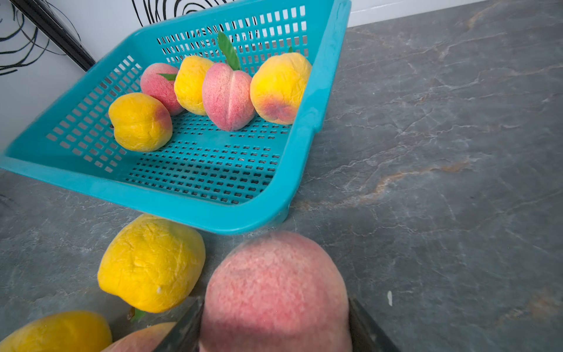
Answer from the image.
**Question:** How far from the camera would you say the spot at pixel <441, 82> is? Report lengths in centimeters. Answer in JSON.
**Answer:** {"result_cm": 23.0}

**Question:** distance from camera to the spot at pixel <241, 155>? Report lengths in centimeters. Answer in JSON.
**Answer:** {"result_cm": 25.6}

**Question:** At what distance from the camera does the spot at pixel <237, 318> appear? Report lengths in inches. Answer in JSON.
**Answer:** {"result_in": 2.9}

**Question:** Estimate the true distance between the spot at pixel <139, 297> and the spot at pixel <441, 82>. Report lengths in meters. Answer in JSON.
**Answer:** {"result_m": 0.355}

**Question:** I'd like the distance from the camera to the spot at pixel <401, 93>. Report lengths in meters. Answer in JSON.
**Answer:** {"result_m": 0.239}

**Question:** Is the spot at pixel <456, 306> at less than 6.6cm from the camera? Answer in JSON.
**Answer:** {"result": false}

